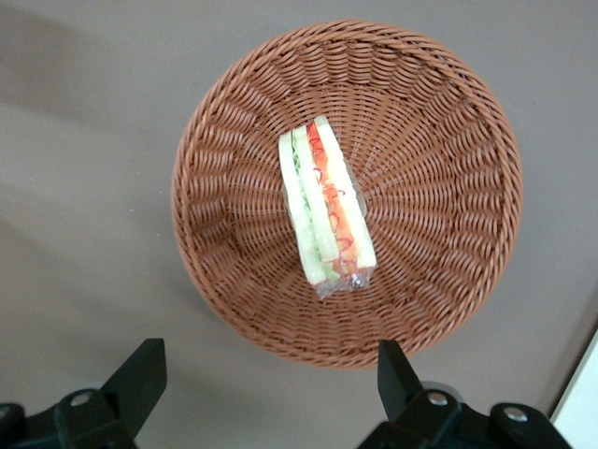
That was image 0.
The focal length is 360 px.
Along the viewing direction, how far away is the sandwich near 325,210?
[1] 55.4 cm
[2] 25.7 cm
2
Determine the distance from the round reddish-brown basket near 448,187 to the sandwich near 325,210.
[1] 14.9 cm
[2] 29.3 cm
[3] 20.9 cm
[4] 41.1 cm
1
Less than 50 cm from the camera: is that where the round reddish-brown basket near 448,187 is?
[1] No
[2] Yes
2
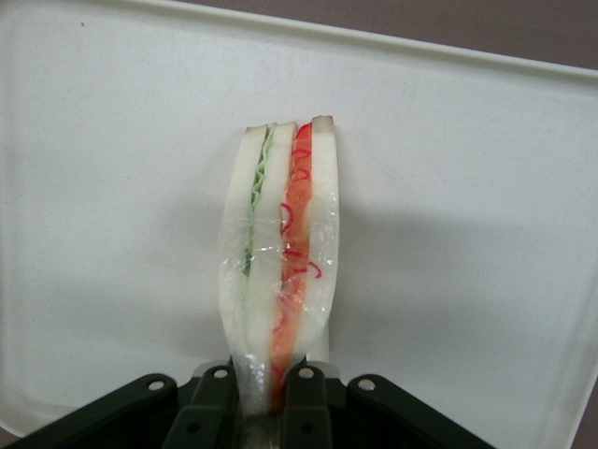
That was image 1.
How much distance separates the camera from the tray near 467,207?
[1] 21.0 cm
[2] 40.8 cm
1
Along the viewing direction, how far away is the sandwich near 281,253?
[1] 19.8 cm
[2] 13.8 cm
2
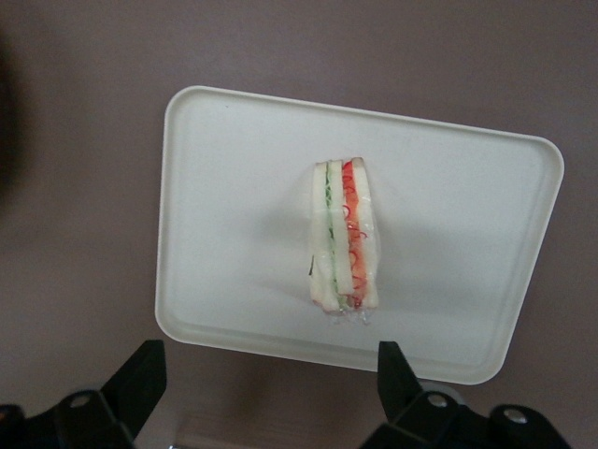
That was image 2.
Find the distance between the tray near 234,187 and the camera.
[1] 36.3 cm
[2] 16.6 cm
1
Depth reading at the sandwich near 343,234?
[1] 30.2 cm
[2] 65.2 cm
1
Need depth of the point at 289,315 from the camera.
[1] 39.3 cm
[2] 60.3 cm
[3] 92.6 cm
1
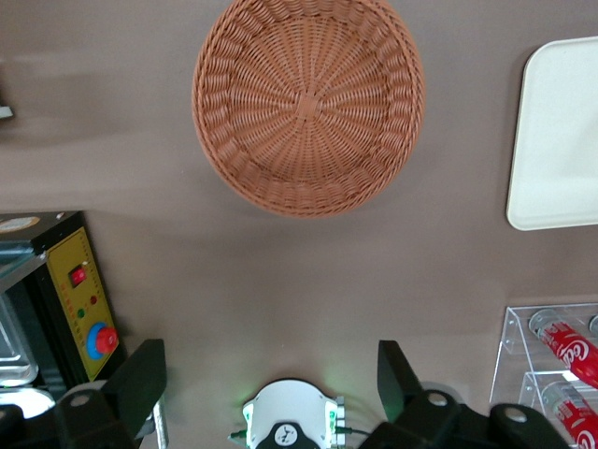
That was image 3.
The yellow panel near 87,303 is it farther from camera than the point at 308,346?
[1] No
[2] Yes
1
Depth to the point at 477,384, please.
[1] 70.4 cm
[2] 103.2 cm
1
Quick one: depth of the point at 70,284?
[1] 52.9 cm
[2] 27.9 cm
1
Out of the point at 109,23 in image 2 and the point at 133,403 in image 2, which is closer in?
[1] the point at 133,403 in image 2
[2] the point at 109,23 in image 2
1
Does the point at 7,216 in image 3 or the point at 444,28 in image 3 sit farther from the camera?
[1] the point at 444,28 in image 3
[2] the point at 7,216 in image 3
2
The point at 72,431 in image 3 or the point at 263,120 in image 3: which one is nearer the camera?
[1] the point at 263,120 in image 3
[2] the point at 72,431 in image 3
2
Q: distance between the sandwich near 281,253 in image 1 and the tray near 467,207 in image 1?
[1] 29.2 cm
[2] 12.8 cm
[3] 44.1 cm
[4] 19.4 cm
2
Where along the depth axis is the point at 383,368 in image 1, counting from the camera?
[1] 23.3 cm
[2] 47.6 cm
1
